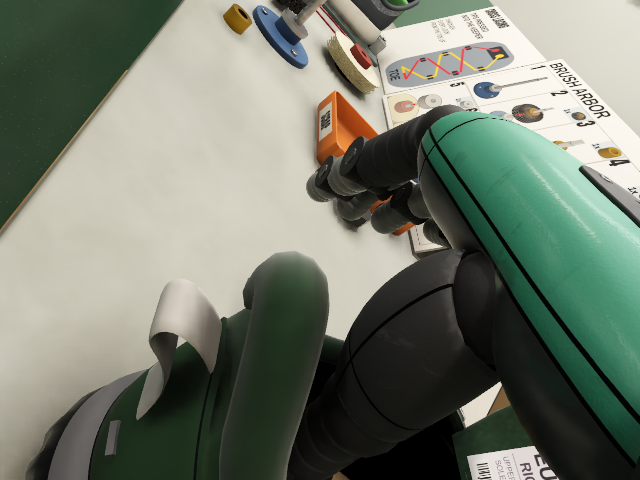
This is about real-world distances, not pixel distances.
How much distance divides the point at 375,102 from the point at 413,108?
2.51 inches

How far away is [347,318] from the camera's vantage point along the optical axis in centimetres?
39.0

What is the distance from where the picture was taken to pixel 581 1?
40.35 inches

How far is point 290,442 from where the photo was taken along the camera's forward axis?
0.359 feet

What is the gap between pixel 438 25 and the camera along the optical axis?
114.5cm

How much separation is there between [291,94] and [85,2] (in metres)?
1.805

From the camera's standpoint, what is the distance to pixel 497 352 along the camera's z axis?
0.292ft

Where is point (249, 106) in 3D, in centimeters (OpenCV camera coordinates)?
(-6.3, -11.9, 46.3)

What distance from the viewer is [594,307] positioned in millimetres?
76

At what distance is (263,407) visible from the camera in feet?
0.343

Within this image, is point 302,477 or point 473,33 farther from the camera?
point 473,33

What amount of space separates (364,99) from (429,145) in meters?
0.713

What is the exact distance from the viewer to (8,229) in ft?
0.703

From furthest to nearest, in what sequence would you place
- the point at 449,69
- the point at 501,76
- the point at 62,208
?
the point at 449,69 > the point at 501,76 > the point at 62,208

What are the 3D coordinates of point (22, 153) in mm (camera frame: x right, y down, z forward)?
(-774, -225, 1348)

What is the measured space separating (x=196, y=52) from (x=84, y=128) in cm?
18.4

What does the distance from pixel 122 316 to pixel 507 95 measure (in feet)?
2.414

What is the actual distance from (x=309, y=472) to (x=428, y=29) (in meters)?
1.157

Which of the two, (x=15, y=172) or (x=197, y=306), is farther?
(x=15, y=172)

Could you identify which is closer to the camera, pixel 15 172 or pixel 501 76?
pixel 501 76

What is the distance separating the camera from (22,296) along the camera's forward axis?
0.202 m

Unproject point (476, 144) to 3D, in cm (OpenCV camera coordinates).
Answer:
(3.5, -2.1, 11.5)

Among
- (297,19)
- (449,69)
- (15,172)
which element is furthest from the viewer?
(15,172)
